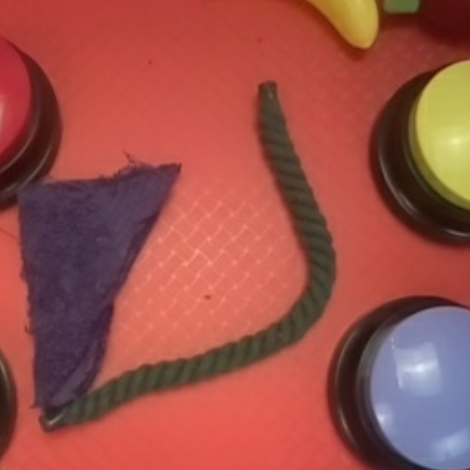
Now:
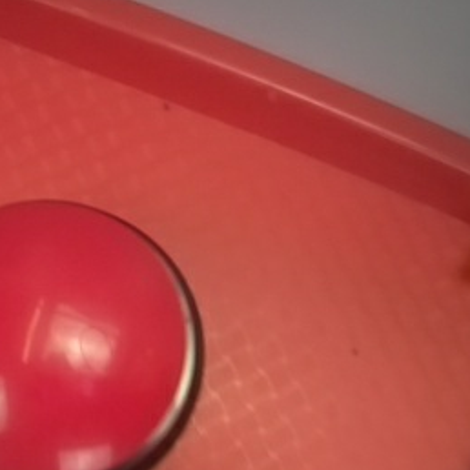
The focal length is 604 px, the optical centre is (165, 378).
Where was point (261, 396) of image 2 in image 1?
[101, 106]
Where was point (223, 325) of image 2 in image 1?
[64, 76]
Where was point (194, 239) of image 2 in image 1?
[30, 37]
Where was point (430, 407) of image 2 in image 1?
[210, 75]
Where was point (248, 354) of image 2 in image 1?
[85, 86]
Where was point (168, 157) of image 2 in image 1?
out of view
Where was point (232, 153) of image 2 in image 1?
out of view
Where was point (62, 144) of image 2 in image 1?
out of view
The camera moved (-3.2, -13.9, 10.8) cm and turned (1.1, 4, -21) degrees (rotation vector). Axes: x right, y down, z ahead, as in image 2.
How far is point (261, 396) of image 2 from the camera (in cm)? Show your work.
In image 1: (101, 106)
Lens distortion: small
Corrected for the turn = (101, 106) rotated by (-1.1, -4, 21) degrees = (159, 106)
Shift in y = 106 − 396 = -290 px
Pixels from centre = 106 − 378 = -272 px
Depth = (focal length × move down − pixels from centre × move ahead) ÷ shift = (604 × (-13.9) − (-272) × 10.8) ÷ (-290) = (-8395.6 − (-2937.6)) ÷ (-290) = -5458 ÷ (-290) = 18.8 cm
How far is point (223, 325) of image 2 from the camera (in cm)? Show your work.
In image 1: (64, 76)
Lens distortion: too large to triangulate
Estimated depth ≈ 18.5 cm
